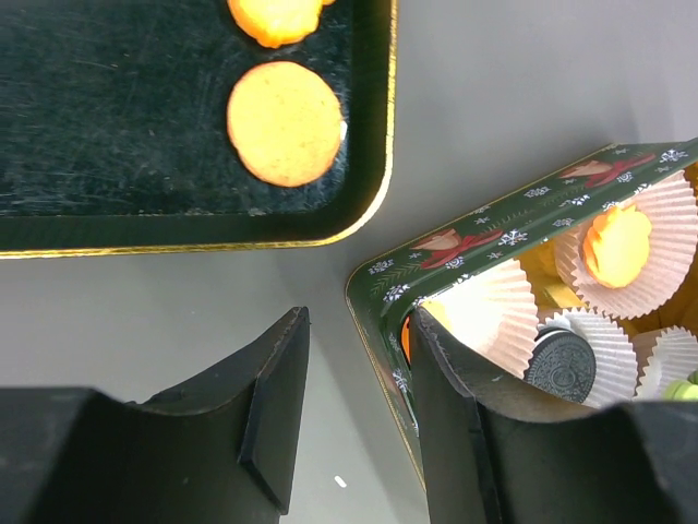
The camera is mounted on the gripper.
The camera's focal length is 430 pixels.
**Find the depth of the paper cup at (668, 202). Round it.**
20 cm

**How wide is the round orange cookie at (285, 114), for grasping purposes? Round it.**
4 cm

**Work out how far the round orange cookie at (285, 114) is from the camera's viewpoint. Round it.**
15 cm

